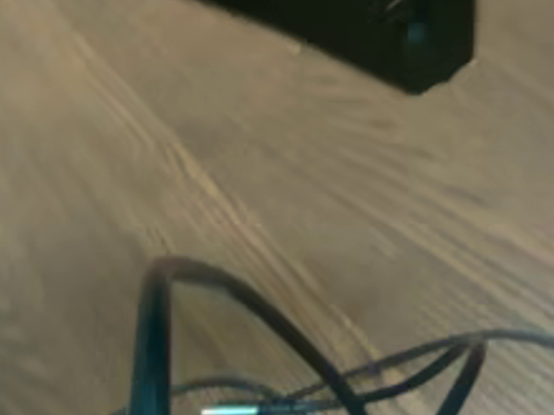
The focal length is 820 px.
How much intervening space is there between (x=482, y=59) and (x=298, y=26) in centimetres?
50.0

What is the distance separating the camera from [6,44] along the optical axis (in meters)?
0.67

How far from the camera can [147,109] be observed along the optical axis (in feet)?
2.00

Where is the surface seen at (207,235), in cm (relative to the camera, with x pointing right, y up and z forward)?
(-4.7, -1.8, 53.9)

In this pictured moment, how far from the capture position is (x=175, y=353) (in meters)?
0.49

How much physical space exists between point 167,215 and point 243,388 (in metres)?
0.14

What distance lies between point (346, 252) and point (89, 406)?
18.3cm

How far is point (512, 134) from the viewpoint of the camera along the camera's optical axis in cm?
56.7

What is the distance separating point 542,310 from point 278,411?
6.38 inches

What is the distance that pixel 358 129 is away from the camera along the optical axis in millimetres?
580

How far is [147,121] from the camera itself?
0.60 metres

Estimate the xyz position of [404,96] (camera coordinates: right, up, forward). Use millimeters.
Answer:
(88, 79, 595)

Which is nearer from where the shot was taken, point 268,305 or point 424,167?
point 268,305

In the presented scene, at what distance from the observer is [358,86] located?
0.60 meters

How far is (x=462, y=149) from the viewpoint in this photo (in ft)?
1.85

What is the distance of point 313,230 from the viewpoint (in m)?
0.54

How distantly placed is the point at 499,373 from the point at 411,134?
0.18m

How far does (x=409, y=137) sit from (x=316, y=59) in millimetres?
102

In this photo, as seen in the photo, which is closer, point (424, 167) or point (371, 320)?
point (371, 320)

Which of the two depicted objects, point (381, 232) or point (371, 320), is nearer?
point (371, 320)

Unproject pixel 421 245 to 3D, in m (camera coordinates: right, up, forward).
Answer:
(0.087, -0.023, 0.522)
